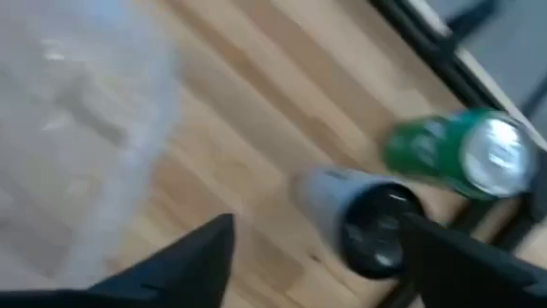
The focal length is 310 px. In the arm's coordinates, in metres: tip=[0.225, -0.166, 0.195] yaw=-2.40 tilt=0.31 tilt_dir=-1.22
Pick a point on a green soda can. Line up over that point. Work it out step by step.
Green soda can: pixel (468, 149)
Going straight down, the gripper lands at: (277, 177)
Gap right in the image ≈ 0.120 m
Gap up in the image ≈ 0.027 m
Image right, in the arm's axes = (cos(yaw), sin(yaw)) = (cos(-2.40), sin(-2.40)) = (-0.737, -0.675)
Image up, in the arm's axes = (-sin(yaw), cos(yaw)) = (0.675, -0.737)
Move = gap right × image right + gap up × image up = 0.120 × (-0.737, -0.675) + 0.027 × (0.675, -0.737) = (-0.070, -0.101) m
Goal = tip + move = (0.225, -0.166) + (-0.070, -0.101) = (0.155, -0.267) m
Distance to move = √((-0.070)² + (-0.101)²) = 0.123 m
Lined up to begin with (within 0.02 m)? 0.123 ≥ 0.02, so no
